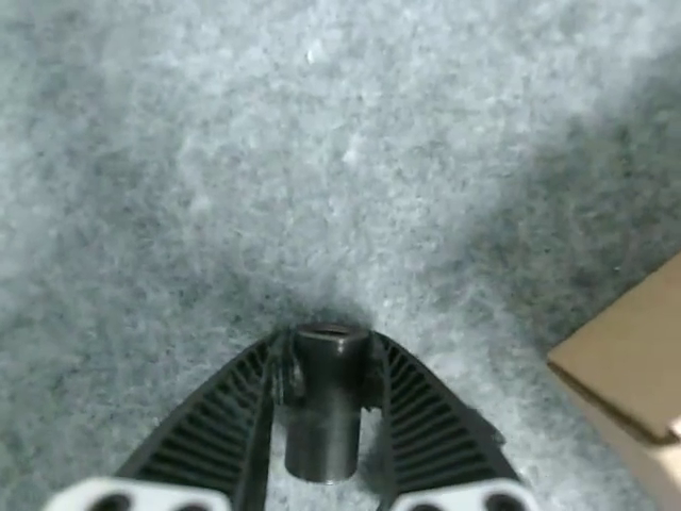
d(the point at (296, 301), the point at (427, 262)) (millimetres) ... 35
lens-to-point at (427, 262) distance (millimetres) ... 121
sensor-to-point at (296, 301) distance (millimetres) ... 125
the point at (542, 223) distance from viewpoint (millimetres) ... 119
estimated depth of the point at (206, 286) (millimetres) ... 127
the point at (59, 256) / the point at (542, 223) distance (millimetres) ... 127
the point at (630, 21) depth from viewpoint (millimetres) ... 116
